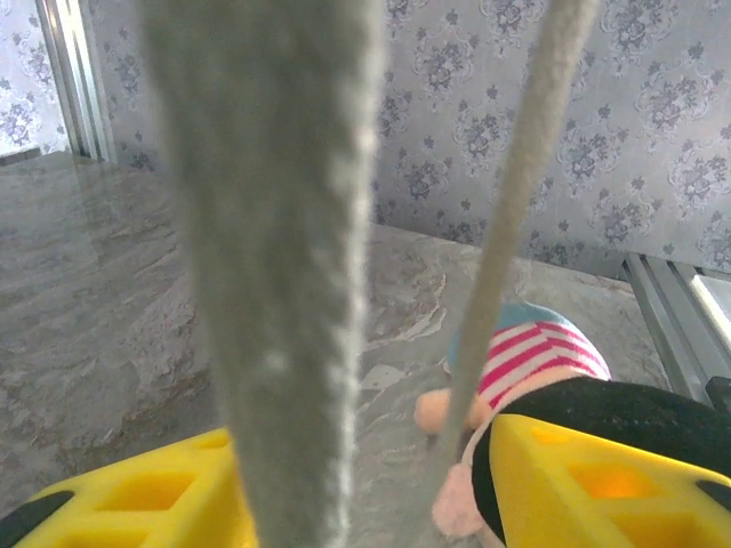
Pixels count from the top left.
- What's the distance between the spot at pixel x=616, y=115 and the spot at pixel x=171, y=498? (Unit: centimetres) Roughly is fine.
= 52
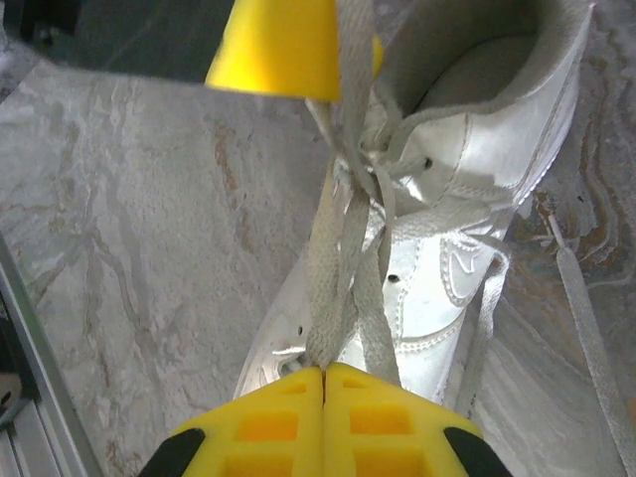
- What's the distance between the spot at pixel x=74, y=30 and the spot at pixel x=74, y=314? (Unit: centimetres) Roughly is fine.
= 28
